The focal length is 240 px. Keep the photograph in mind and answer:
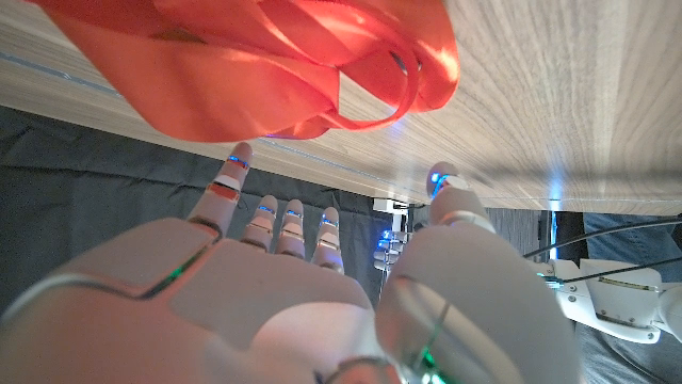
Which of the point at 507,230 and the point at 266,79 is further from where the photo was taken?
the point at 507,230

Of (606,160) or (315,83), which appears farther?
(606,160)

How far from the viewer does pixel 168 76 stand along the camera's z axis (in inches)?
3.29

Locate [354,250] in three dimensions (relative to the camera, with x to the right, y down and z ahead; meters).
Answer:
(0.077, 0.207, 1.013)

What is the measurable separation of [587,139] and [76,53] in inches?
17.94

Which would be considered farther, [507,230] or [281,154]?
[507,230]

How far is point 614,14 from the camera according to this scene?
104 mm

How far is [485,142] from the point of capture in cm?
26.2

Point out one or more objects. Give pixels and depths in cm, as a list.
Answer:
- ribbon (288, 74): 10.1 cm

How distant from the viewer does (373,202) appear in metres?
1.062

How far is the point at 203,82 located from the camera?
0.088m

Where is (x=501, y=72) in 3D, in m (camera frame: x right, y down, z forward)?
(0.105, -0.074, 0.150)

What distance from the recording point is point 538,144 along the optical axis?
0.249 m

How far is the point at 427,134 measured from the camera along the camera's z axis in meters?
0.265

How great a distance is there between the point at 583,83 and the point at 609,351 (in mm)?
1205

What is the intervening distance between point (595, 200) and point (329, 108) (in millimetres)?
628

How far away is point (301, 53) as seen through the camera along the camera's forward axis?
0.334ft

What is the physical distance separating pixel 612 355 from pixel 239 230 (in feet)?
4.375
